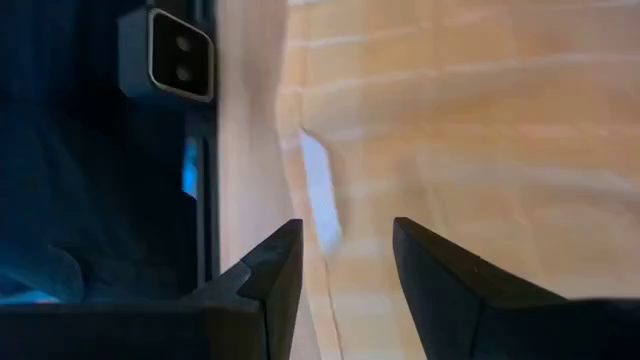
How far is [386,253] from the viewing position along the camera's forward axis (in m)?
0.16

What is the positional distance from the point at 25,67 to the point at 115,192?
8.27 inches

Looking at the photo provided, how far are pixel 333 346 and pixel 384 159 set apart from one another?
10.4cm

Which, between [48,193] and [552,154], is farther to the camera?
[48,193]

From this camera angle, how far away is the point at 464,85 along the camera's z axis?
150 millimetres

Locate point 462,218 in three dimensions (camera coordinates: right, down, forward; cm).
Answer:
(6.7, 1.7, 15.0)

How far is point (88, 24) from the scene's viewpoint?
1.437ft

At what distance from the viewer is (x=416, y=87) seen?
15.9 cm

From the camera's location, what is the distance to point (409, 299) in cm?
9.3

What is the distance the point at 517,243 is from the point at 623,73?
0.256ft

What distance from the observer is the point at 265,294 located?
0.199 ft

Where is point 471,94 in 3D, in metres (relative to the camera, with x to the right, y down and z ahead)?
(0.070, -0.040, 0.149)

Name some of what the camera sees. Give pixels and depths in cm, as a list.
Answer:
- white label [320, 190]: 18.0 cm

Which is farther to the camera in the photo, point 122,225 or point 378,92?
point 122,225

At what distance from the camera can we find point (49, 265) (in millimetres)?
417

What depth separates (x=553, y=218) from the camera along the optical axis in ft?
0.45

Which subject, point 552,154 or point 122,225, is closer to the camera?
point 552,154

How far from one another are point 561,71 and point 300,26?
130 mm
